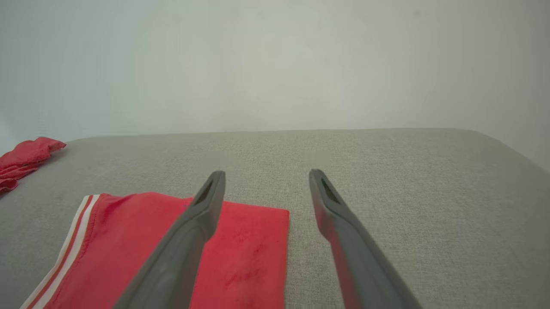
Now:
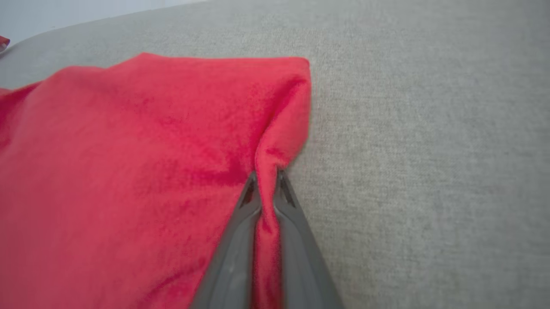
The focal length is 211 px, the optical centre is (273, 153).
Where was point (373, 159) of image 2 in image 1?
[315, 250]
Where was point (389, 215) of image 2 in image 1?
[320, 280]
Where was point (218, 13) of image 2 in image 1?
[234, 151]
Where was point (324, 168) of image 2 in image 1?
[290, 255]
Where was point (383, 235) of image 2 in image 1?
[317, 291]
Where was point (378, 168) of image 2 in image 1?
[317, 255]
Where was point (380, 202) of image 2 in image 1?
[316, 273]
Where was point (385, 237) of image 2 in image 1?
[318, 291]
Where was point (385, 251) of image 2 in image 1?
[318, 299]
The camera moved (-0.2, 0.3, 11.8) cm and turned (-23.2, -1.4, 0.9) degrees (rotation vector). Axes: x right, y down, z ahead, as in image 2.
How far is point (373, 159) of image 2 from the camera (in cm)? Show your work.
Same point in image 1: (315, 250)
Lens distortion: small
Corrected for the turn = (315, 250) rotated by (23.2, 1.4, -0.9) degrees = (317, 158)
Parallax in x = 317 - 373 = -56 px
Pixels from centre = 317 - 273 = 44 px
Depth = (focal length * move right - pixels from centre * move ahead) / parallax = (211 * (-0.2) - 44 * 11.8) / (-56) = (-42.2 - 519.2) / (-56) = -561.4 / (-56) = 10.0 cm
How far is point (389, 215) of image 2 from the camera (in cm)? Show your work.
Same point in image 1: (320, 280)
Lens distortion: small
Corrected for the turn = (320, 280) rotated by (23.2, 1.4, -0.9) degrees = (320, 182)
Parallax in x = 320 - 389 = -69 px
Pixels from centre = 320 - 273 = 47 px
Depth = (focal length * move right - pixels from centre * move ahead) / parallax = (211 * (-0.2) - 47 * 11.8) / (-69) = (-42.2 - 554.6) / (-69) = -596.8 / (-69) = 8.6 cm
